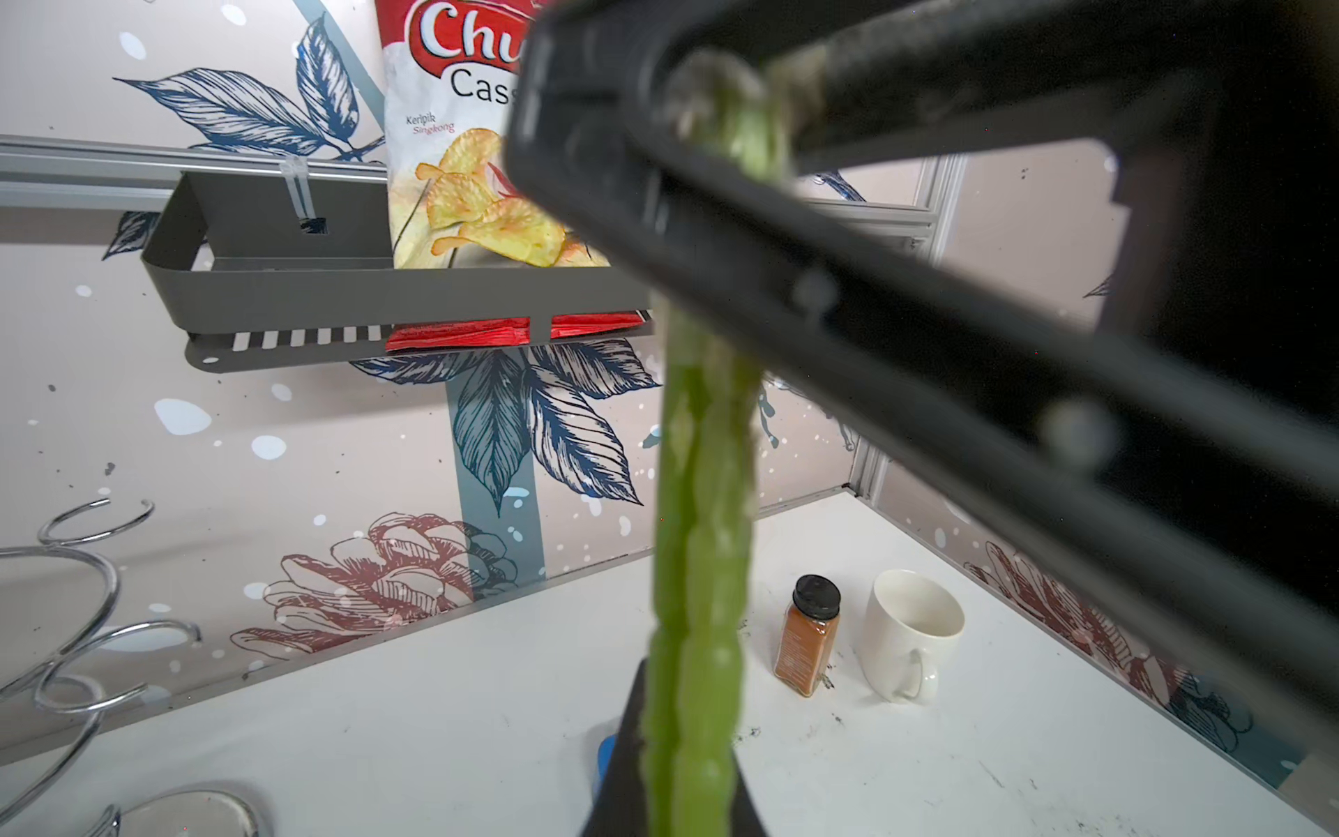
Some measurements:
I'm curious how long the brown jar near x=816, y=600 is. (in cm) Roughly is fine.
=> 11
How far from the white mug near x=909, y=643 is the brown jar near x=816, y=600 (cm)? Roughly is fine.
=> 9
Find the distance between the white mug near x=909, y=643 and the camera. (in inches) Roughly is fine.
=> 17
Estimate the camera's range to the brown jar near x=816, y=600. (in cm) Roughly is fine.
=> 44
